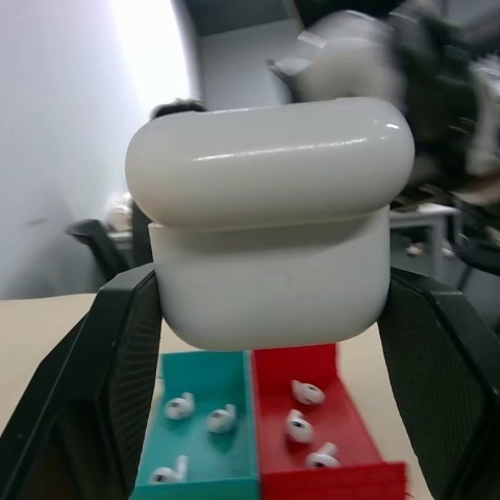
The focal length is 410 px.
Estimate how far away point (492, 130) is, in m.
0.154
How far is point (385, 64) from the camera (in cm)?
14.0
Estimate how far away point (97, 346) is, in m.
0.066
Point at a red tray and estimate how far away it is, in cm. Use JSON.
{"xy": [368, 478], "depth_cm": 20.8}
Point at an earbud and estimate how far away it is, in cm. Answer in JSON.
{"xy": [180, 408], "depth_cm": 33.8}
